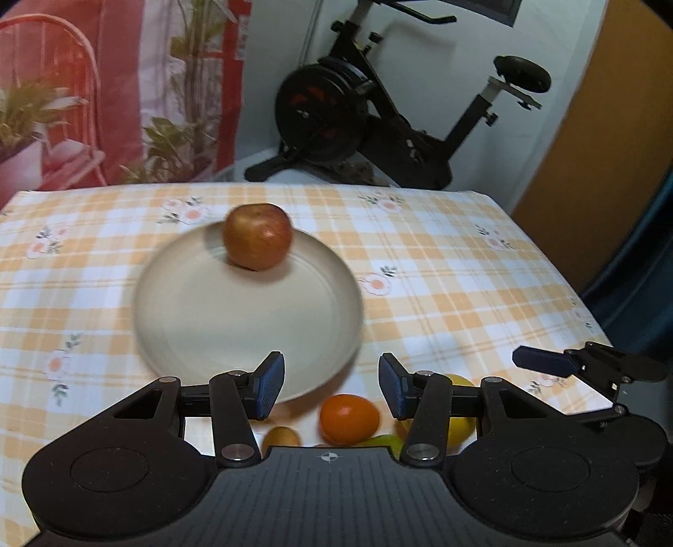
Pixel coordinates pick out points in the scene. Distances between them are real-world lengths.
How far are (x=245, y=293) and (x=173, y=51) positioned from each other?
2.167 ft

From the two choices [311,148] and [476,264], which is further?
[311,148]

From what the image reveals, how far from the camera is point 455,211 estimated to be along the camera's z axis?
48.0cm

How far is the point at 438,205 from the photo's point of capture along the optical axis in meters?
0.482

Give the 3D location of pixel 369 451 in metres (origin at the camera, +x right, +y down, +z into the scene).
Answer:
(0.009, 0.036, 0.061)

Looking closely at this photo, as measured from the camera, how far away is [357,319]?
0.257 metres

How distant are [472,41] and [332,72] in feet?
2.015

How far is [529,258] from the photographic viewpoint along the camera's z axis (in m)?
0.436

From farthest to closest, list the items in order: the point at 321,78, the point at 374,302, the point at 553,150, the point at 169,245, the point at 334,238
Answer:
the point at 321,78 > the point at 553,150 > the point at 334,238 > the point at 374,302 > the point at 169,245

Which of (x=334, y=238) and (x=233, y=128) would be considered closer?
(x=334, y=238)

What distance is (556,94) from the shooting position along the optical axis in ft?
2.744

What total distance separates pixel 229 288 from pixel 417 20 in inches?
55.99

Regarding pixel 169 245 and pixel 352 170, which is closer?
pixel 169 245

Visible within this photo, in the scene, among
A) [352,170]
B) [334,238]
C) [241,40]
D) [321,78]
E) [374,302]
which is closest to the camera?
[374,302]

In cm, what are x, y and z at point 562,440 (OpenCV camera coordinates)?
(5.5, 3.7, 5.2)

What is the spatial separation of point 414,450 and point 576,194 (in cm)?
85.9

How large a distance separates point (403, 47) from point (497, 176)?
723 mm

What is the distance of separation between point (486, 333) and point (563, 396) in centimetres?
12.5

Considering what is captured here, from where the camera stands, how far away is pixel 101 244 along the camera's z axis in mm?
285

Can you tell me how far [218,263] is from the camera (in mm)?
291

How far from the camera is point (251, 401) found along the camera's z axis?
0.095 m

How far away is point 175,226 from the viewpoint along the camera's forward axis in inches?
12.92

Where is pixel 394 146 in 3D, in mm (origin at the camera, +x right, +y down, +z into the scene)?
(258, -551, 1146)
